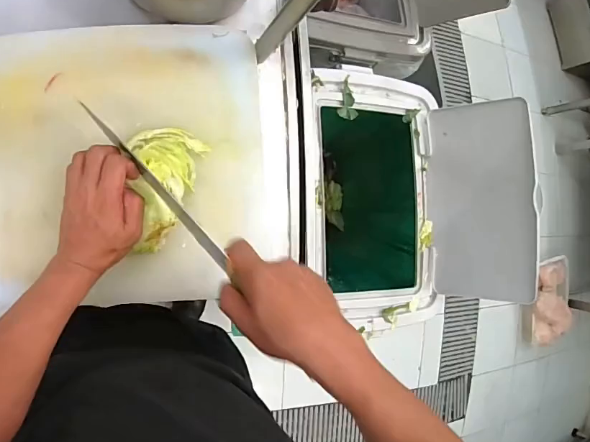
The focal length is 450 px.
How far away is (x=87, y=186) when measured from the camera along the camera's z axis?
0.401 meters

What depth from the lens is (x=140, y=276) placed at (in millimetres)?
504

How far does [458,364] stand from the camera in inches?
69.30

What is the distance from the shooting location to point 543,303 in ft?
5.939

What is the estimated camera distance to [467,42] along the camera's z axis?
1.865 meters

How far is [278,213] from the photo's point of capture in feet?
1.864

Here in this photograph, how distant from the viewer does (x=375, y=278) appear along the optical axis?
0.975 m

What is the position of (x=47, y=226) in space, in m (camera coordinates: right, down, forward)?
(-0.279, 0.002, 0.450)

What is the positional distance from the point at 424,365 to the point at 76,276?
1609mm

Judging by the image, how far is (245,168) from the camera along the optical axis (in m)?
0.536

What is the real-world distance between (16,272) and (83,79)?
0.248m

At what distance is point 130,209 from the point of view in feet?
1.384

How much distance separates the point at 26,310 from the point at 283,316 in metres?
0.238

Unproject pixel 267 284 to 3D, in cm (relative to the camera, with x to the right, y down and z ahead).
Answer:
(-2.3, 5.3, 36.6)

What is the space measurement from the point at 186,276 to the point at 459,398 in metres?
1.685

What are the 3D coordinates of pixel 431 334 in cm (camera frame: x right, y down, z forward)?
(57.9, 44.3, 173.0)
